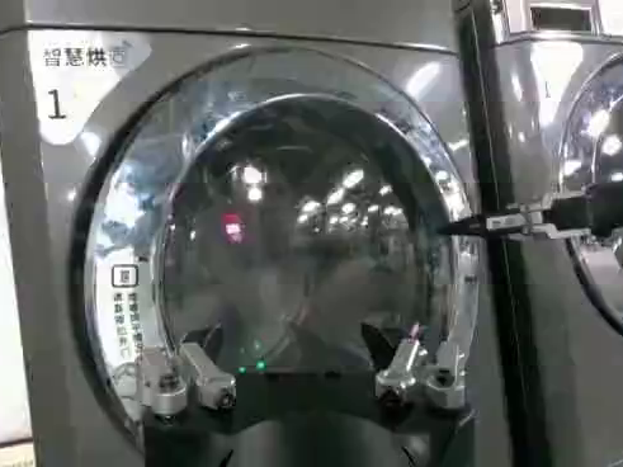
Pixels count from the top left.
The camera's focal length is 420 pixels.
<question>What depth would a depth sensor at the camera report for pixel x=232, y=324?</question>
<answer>20.0 inches</answer>
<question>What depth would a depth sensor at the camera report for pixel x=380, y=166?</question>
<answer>23.5 inches</answer>
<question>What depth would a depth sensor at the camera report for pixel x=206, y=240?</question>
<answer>19.7 inches</answer>
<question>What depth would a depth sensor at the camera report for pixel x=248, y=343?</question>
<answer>20.3 inches</answer>
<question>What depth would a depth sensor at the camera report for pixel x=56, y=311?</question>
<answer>16.5 inches</answer>
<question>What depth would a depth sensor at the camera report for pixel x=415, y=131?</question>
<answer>23.4 inches</answer>
